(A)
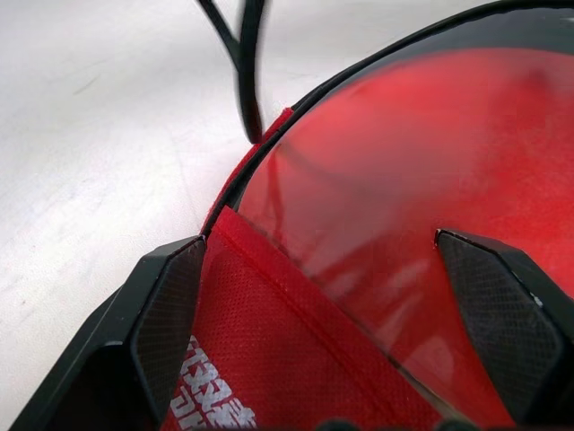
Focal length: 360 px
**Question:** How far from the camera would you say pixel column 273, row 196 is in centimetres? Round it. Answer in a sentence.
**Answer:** The camera sees pixel column 273, row 196 at a depth of 12 cm.

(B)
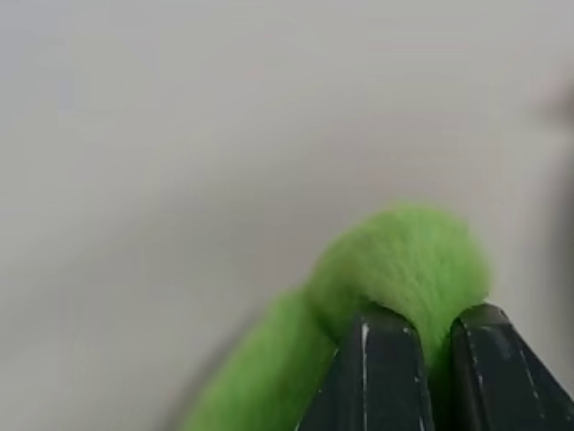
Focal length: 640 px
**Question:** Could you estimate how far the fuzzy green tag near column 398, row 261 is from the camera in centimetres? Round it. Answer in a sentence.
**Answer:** Seen from the camera, the fuzzy green tag near column 398, row 261 lies at a depth of 9 cm.

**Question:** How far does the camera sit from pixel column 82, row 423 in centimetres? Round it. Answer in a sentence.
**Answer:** Looking through the camera, pixel column 82, row 423 is about 12 cm away.

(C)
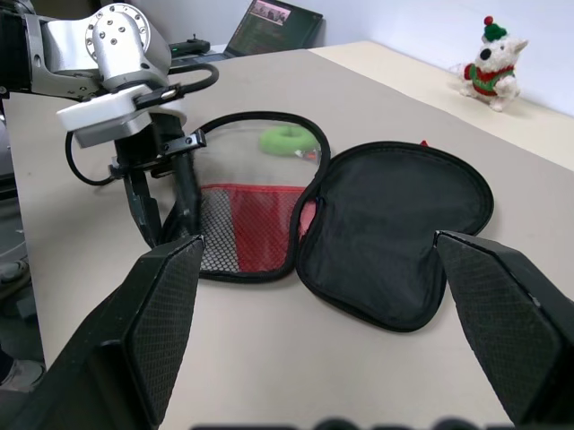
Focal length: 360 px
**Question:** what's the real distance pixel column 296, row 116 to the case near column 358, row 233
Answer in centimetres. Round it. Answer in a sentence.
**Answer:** The actual distance between pixel column 296, row 116 and the case near column 358, row 233 is close to 20 cm.

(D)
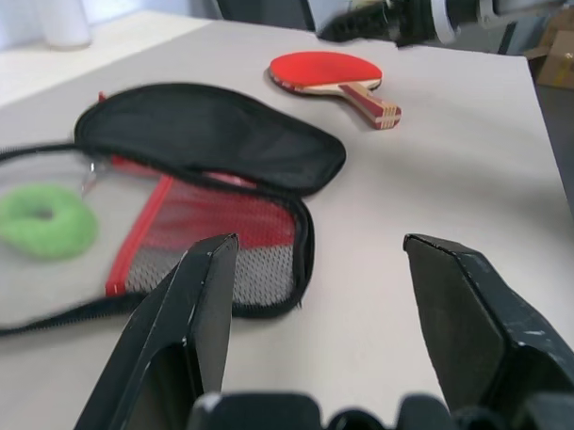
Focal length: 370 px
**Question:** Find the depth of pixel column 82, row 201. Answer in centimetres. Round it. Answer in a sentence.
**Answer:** Pixel column 82, row 201 sits 27 cm from the camera.

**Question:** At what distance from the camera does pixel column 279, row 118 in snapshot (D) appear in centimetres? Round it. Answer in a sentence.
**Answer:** Relative to the camera, pixel column 279, row 118 in snapshot (D) sits at a depth of 39 cm.

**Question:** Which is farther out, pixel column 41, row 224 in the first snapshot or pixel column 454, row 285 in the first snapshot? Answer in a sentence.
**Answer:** Ranking pixel column 41, row 224 in the first snapshot and pixel column 454, row 285 in the first snapshot by depth, the farther comes out as pixel column 41, row 224 in the first snapshot.

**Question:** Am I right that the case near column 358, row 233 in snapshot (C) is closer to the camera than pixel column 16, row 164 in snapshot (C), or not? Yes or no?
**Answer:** Yes

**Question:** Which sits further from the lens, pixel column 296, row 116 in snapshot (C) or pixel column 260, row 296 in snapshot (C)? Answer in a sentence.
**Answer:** In terms of distance to the camera, between pixel column 260, row 296 in snapshot (C) and pixel column 296, row 116 in snapshot (C) the larger belongs to pixel column 296, row 116 in snapshot (C).

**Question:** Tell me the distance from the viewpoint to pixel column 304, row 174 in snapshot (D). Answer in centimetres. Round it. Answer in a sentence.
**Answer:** In camera coordinates, pixel column 304, row 174 in snapshot (D) has a depth of 31 cm.

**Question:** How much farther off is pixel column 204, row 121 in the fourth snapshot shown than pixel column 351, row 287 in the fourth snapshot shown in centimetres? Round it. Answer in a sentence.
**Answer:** Relative to pixel column 351, row 287 in the fourth snapshot shown, pixel column 204, row 121 in the fourth snapshot shown is further back by 16 cm.

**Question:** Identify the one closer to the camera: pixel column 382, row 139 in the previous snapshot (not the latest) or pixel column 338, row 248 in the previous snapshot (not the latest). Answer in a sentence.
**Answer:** Out of pixel column 382, row 139 in the previous snapshot (not the latest) and pixel column 338, row 248 in the previous snapshot (not the latest), closest to the camera is pixel column 338, row 248 in the previous snapshot (not the latest).

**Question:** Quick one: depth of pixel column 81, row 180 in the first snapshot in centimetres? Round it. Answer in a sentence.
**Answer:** Pixel column 81, row 180 in the first snapshot lies at roughly 16 cm from the camera.

